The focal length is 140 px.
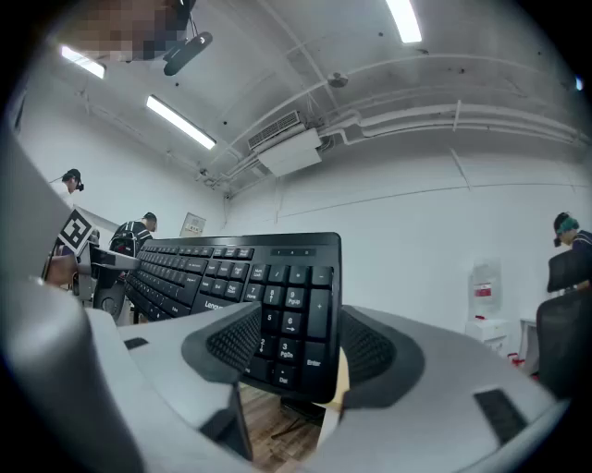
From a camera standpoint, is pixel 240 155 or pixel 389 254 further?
pixel 240 155

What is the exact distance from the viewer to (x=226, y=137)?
1.67 m

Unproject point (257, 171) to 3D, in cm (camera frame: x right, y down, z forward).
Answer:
(-74.6, -119.7, 242.2)

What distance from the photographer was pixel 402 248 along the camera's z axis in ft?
2.62

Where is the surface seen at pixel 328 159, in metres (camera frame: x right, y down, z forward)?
(0.426, -1.041, 1.749)

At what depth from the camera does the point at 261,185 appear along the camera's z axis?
2.50 metres

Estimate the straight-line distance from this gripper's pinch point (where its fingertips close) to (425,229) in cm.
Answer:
108.4

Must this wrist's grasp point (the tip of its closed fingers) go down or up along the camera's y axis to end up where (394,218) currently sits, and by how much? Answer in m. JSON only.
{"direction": "up", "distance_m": 0.178}

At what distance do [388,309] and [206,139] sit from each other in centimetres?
259.1

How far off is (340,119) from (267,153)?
1.07m

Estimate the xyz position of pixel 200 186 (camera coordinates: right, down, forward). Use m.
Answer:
(-1.986, -1.007, 2.431)

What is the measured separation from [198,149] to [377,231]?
9.178 feet

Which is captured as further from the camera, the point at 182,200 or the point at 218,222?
the point at 218,222

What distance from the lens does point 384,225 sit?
3.046 ft

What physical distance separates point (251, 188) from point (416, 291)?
292.6 centimetres

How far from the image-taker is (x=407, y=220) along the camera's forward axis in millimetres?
850

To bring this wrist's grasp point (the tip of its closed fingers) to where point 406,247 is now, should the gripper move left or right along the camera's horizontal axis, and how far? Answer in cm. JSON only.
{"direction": "right", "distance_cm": 72.6}

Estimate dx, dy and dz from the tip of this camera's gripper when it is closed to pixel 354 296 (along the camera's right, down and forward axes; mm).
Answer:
(383, 348, 735)

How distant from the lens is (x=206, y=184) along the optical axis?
100.57 inches

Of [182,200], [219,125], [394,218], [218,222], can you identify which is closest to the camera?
[394,218]

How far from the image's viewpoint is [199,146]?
178.1 centimetres

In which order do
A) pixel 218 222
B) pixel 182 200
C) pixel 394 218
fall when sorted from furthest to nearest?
pixel 218 222
pixel 182 200
pixel 394 218

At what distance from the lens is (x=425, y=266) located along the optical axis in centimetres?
66.7

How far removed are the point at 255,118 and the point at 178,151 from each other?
153.0 centimetres

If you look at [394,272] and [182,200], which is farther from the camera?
[182,200]

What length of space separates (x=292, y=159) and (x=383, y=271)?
1.82m

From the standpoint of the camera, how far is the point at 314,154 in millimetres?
1778
